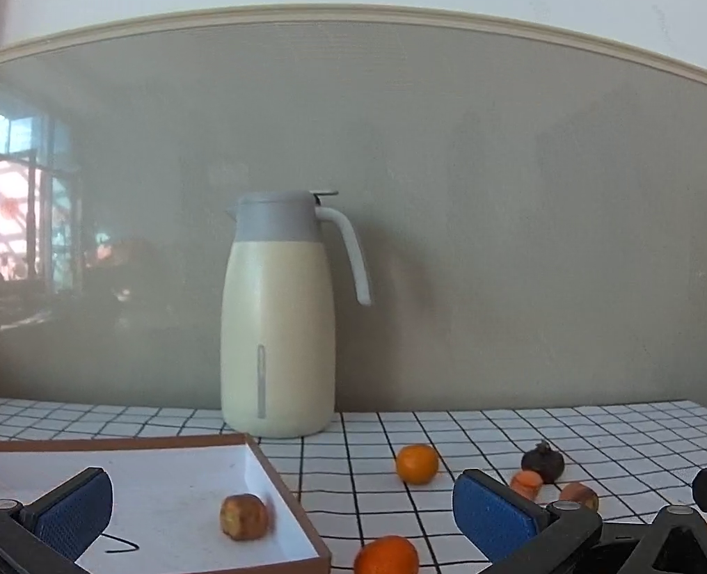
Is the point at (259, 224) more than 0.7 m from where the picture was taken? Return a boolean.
false
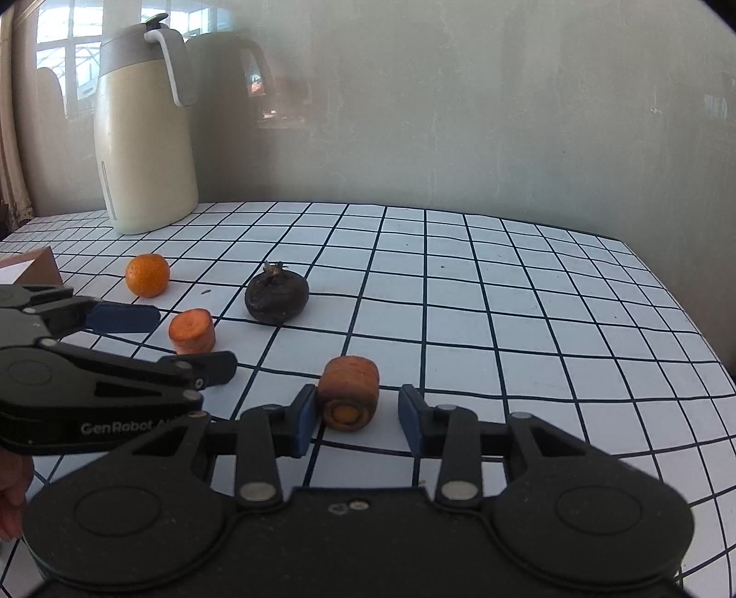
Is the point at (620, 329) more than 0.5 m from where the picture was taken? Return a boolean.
false
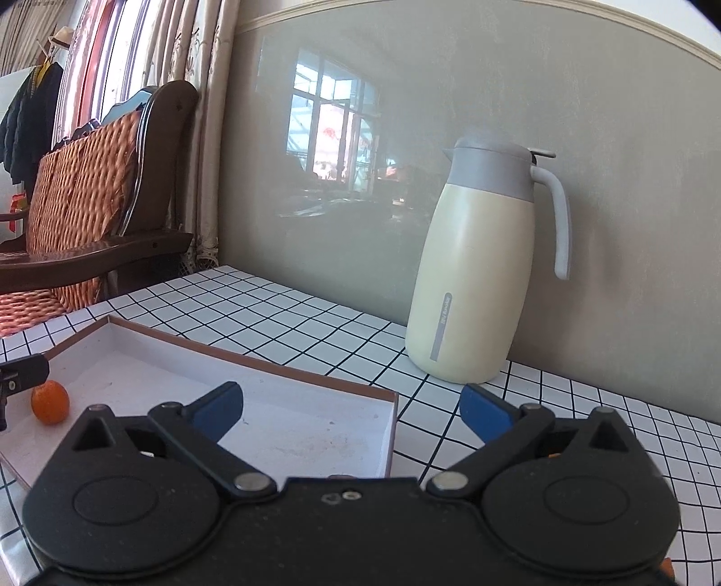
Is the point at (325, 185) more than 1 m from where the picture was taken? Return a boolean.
false
